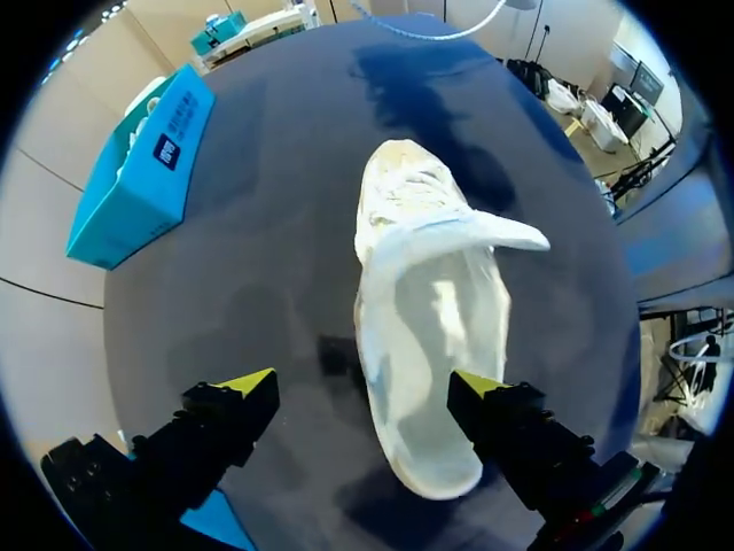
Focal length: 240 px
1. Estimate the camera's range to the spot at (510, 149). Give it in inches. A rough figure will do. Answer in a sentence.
The depth is 10 in.
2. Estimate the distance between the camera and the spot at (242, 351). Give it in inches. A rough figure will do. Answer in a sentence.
It's 9 in away.
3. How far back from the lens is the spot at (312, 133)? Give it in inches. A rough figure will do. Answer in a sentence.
It's 11 in away.
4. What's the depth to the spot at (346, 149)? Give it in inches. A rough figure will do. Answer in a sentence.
That's 11 in.
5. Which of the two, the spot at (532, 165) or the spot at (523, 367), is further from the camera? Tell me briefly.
The spot at (532, 165).
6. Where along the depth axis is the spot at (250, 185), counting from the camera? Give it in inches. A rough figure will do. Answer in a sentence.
It's roughly 11 in from the lens.
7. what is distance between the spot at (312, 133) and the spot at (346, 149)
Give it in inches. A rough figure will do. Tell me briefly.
Roughly 3 in in a straight line.
